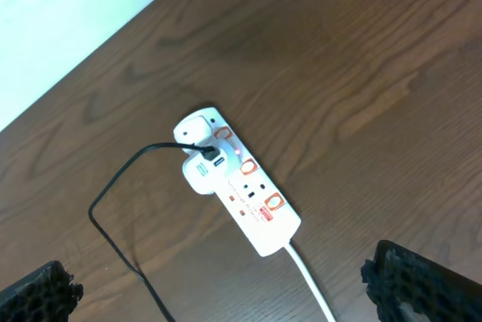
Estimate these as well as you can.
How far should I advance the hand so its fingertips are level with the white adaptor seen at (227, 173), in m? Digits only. 0.251
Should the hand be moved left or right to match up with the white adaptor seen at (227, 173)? right
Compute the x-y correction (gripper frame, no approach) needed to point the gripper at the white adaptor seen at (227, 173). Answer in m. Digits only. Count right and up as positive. [0.020, -0.085]
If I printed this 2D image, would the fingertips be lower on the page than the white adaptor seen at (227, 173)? yes
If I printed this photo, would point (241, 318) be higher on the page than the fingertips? no
